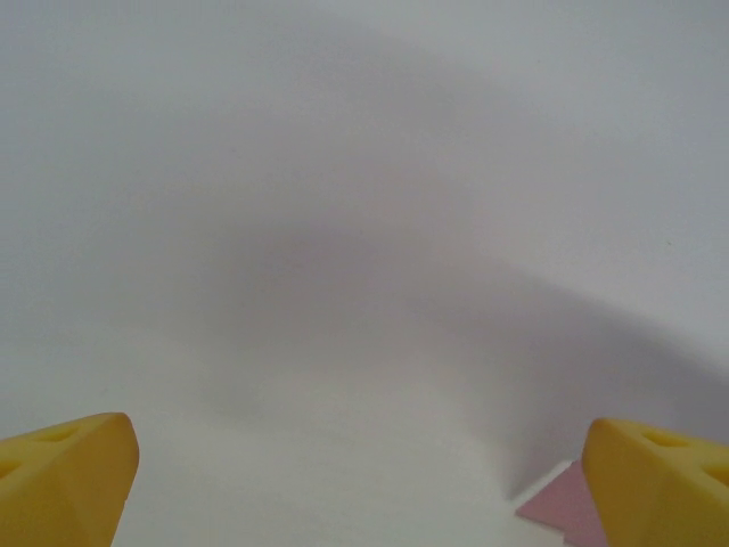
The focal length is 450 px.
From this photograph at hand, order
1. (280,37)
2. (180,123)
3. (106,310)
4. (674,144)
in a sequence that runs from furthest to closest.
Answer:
(674,144), (280,37), (180,123), (106,310)

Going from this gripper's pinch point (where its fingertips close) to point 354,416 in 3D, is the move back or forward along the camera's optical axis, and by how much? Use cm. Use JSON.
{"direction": "forward", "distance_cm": 10.0}

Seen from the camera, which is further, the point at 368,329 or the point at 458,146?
the point at 458,146

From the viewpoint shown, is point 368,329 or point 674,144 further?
point 674,144

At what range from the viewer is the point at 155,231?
0.644ft

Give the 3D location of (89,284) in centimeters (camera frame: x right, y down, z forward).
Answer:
(-11.3, 0.4, 18.4)

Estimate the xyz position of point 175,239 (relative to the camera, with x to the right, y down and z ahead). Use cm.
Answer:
(-8.2, -1.5, 19.8)

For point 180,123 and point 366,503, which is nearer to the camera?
point 366,503

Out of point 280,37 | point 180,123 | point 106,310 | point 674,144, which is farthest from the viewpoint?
point 674,144

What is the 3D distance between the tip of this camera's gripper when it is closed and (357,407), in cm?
10.4

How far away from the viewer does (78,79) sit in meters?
0.21

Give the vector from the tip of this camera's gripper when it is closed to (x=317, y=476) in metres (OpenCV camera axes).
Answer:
(-0.020, 0.049, 0.090)

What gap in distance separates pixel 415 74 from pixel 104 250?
7.36 inches

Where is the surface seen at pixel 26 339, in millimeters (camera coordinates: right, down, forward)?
(-131, 26, 173)

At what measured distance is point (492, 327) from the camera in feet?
0.72

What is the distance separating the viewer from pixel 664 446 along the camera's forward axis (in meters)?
0.08

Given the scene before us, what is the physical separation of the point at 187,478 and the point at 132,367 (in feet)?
0.16

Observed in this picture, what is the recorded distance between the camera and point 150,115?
211 millimetres

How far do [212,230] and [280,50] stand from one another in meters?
0.11

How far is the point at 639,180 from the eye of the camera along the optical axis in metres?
0.27

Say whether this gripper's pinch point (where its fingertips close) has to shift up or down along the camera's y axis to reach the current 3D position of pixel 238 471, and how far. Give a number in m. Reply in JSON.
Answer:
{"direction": "down", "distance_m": 0.044}

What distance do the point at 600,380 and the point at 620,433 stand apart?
0.535 ft

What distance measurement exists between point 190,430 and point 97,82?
167mm

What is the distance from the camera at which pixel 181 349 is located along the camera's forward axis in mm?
185

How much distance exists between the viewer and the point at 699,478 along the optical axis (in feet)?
0.22

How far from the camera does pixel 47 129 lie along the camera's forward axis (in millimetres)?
198

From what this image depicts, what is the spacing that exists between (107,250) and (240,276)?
57 mm
